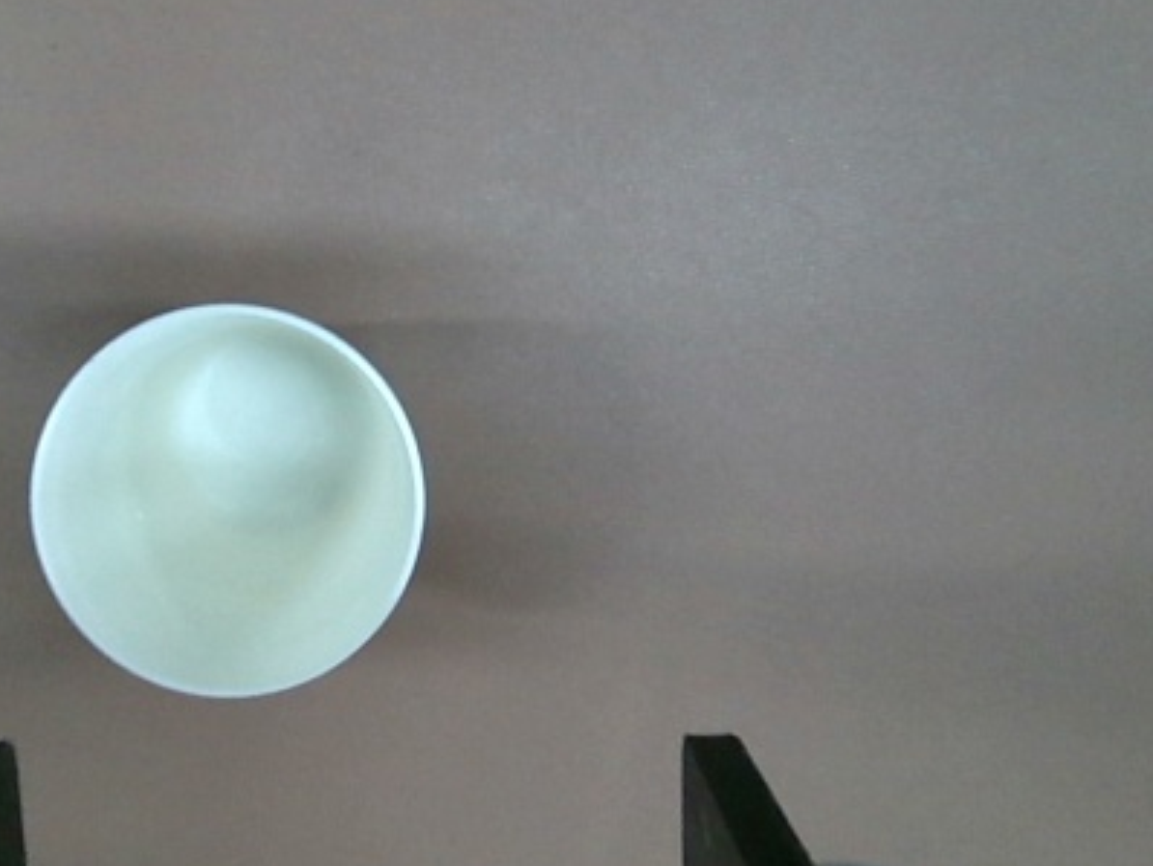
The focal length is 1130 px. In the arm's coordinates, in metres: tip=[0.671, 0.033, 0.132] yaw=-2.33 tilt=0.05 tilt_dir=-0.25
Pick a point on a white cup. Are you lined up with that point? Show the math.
White cup: at (227, 473)
Where the gripper would land: (370, 646)
Gap right in the picture ≈ -0.041 m
Gap up in the picture ≈ 0.019 m
Picture right, in the arm's axes = (cos(yaw), sin(yaw)) = (cos(-2.33), sin(-2.33)) = (-0.688, -0.725)
Picture up, in the arm's axes = (-sin(yaw), cos(yaw)) = (0.725, -0.688)
Move = gap right * picture right + gap up * picture up = -0.041 * (-0.688, -0.725) + 0.019 * (0.725, -0.688) = (0.042, 0.017) m
New position = tip + move = (0.671, 0.033) + (0.042, 0.017) = (0.713, 0.050) m
Length of the move = sqrt(0.042^2 + 0.017^2) = 0.045 m
Lined up (within 0.02 m)? 0.045 >= 0.02, so no
